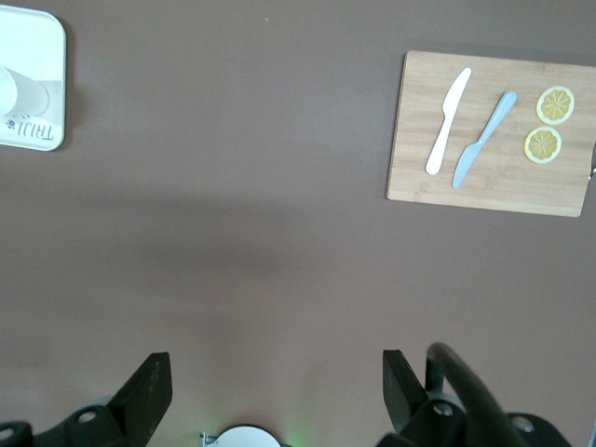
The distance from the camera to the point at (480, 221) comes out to 24.7 in.
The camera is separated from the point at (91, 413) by 4.1 in.
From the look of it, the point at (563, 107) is 22.6 in from the camera.
